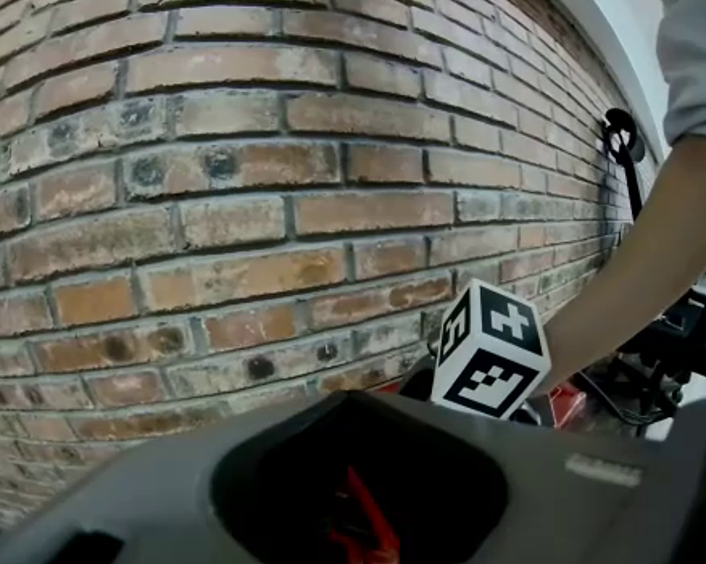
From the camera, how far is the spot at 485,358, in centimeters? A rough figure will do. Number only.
15
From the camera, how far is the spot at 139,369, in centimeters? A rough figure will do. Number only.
22
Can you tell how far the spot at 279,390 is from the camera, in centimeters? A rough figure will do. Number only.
30
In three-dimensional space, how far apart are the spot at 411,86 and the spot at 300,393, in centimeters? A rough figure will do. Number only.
45
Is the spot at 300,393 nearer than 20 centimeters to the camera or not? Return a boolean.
false
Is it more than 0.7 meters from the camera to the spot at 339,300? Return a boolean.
false
